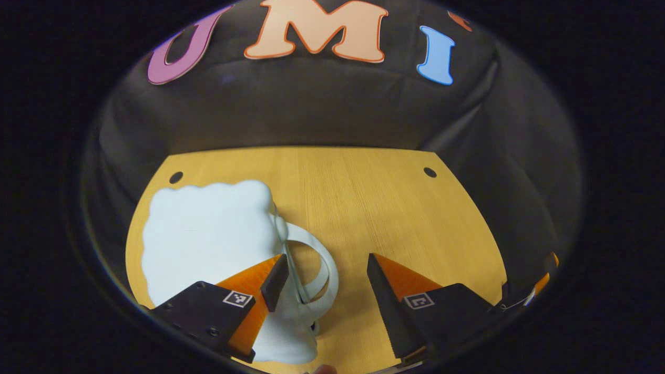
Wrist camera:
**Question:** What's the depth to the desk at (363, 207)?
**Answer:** Along the camera's viewing axis, the desk at (363, 207) is 396 millimeters out.

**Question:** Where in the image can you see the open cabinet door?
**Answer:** I can't find the open cabinet door in this picture.

